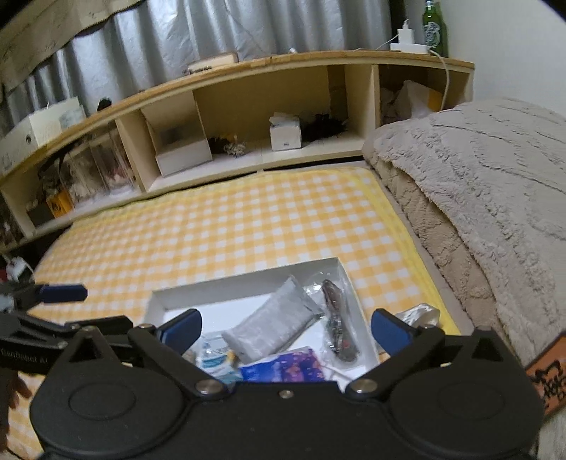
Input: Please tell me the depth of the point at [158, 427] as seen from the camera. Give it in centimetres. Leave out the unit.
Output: 3.8
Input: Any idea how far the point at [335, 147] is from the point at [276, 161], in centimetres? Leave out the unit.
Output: 18.2
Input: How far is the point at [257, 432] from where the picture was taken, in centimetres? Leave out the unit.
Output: 4.2
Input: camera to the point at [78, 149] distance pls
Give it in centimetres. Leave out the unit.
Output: 63.4
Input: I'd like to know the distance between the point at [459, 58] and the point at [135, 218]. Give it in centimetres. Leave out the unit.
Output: 112.8
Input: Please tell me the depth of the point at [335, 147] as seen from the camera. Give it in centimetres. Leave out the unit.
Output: 72.5
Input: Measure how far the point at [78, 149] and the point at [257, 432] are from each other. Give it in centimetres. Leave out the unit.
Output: 98.9
